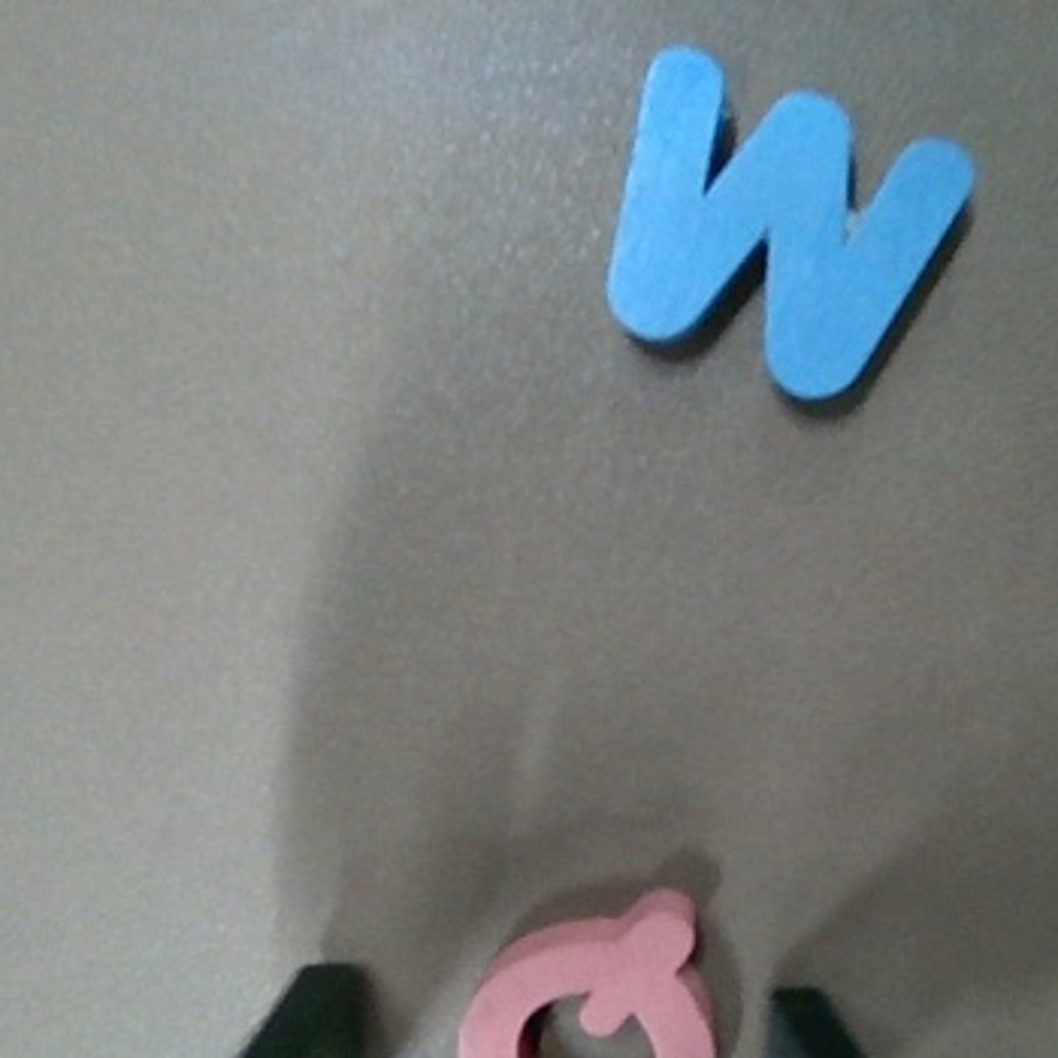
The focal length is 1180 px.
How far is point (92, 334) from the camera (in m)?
0.148
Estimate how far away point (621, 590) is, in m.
0.145
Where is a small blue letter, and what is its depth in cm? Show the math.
Pixel: (844, 267)
Edge pixels: (625, 180), (915, 285)
Size in the image = √((915 − 625)² + (285 − 180)²) = 308 px
Real size ≈ 3.4 cm
Distance from the camera = focal length × real size / size in the image = 1180 × 3.4 / 308 = 13.0 cm
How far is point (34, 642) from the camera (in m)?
0.154
